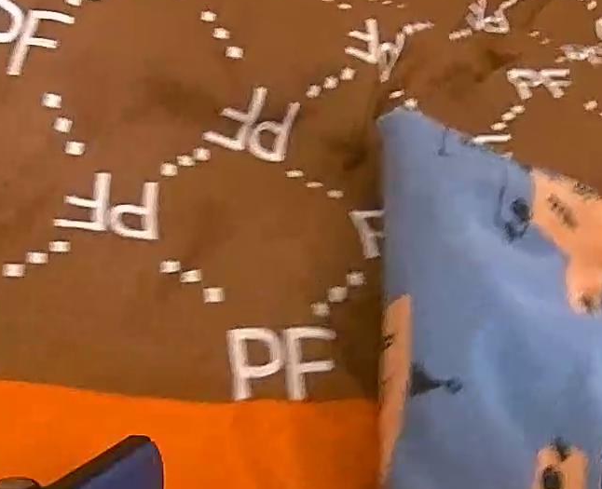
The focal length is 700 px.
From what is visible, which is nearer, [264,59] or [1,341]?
[1,341]

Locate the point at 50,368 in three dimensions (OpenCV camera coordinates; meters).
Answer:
(-0.069, 0.033, 0.178)

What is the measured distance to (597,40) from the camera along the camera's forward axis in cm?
40.1

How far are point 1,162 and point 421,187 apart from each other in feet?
0.44

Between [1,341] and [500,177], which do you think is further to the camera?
[500,177]

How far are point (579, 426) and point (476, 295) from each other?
1.84 inches

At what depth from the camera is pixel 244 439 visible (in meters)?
0.19

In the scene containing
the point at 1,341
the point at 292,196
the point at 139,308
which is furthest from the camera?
the point at 292,196

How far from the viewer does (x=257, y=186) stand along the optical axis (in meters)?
0.25

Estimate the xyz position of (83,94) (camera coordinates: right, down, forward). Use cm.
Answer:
(-7.5, -5.1, 22.5)

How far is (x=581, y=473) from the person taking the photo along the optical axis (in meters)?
0.16

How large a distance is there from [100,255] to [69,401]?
51 millimetres

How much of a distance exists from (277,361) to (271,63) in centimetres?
12.1

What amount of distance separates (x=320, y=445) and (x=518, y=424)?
5.7cm

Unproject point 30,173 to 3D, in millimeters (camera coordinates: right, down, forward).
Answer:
(-87, -23, 209)

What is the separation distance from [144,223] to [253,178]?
0.05 meters

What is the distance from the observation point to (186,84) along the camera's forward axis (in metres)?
0.25

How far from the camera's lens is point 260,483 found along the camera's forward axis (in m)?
0.18

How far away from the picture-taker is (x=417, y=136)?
234mm

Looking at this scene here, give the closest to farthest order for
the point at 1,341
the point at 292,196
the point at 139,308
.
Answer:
the point at 1,341 < the point at 139,308 < the point at 292,196

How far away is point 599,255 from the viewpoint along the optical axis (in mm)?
226

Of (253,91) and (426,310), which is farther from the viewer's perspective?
(253,91)

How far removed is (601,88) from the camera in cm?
32.0
